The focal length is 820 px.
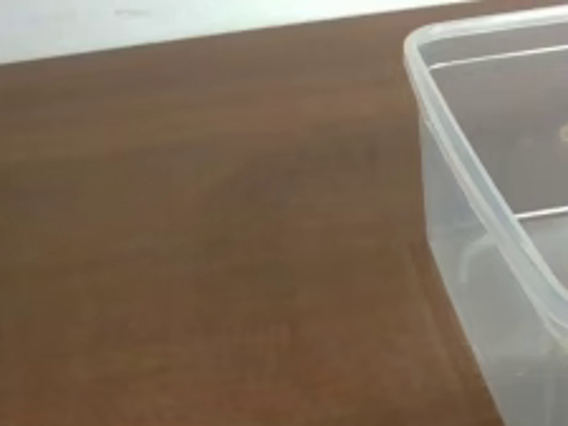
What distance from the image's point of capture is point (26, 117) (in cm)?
53.7

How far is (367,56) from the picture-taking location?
0.565 meters

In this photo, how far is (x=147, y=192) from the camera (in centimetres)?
44.8

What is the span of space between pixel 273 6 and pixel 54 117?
0.183 m

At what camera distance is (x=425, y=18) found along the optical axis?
1.995 feet

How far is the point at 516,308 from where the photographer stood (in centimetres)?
23.2

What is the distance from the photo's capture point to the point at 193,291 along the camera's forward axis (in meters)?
0.376

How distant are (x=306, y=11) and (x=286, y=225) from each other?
0.847ft

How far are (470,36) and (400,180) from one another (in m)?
0.111

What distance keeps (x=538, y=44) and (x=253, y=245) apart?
157 millimetres

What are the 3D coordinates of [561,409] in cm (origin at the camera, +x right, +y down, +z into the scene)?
(7.8, 5.6, 22.6)

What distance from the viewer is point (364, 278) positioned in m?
0.371

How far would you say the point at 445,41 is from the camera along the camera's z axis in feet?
1.105

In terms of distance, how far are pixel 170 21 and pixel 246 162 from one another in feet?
0.634

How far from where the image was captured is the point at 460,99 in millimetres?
354

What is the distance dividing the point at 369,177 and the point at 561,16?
13.3cm

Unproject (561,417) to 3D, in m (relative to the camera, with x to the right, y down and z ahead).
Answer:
(0.079, 0.058, 0.229)

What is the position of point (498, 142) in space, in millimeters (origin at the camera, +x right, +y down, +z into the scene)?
(96, -31, 371)
